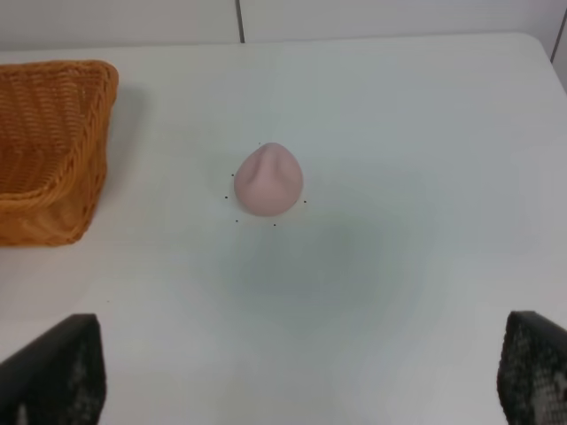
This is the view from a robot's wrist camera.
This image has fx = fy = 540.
Prompt: How wide is the peach from the gripper's point of view, in cm?
Response: 6.8 centimetres

Prompt: Is it the peach or the basket that's farther from the camera?
Response: The basket

